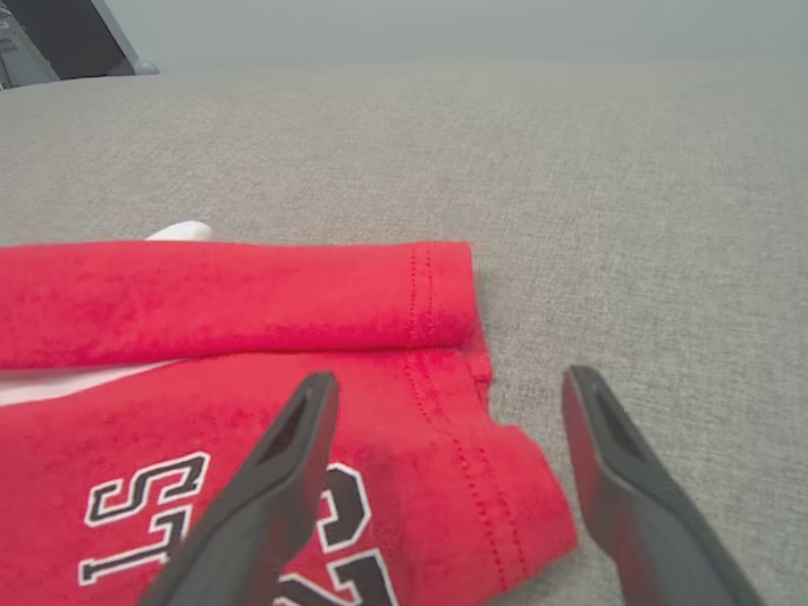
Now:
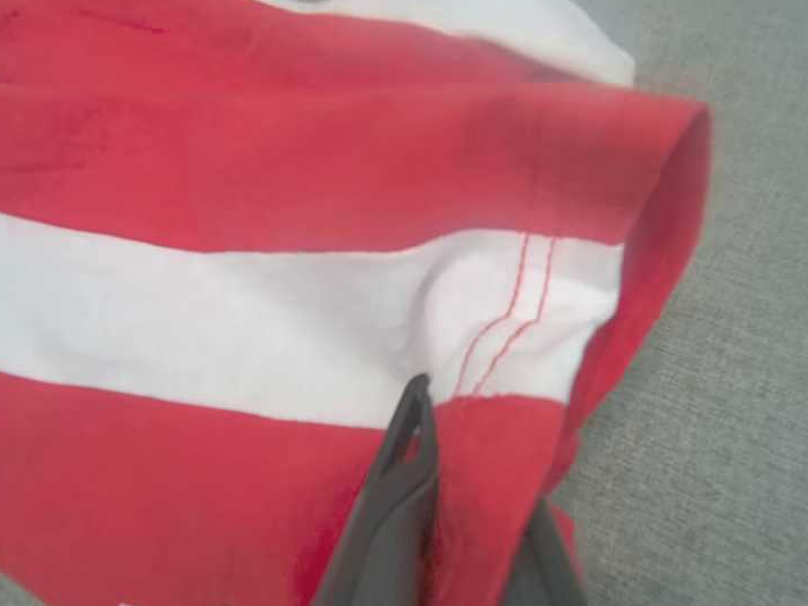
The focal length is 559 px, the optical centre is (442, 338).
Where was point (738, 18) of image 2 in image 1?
[567, 357]
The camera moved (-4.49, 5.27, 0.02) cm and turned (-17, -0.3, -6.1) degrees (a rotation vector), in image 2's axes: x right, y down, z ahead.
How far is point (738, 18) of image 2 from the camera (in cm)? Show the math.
Same point in image 1: (567, 357)
Lens distortion: small
With the camera's turn undone = (567, 357) rotated by (17, 0.3, 6.1) degrees = (580, 202)
Parallax in y = 202 - 18 = 184 px
Pixels from centre = 202 - 338 = -136 px
Depth = (focal length * move down - pixels from centre * move ahead) / parallax = (559 * 5.27 - (-136) * 0.02) / 184 = (2945.93 - (-2.72)) / 184 = 2948.65 / 184 = 16.0 cm
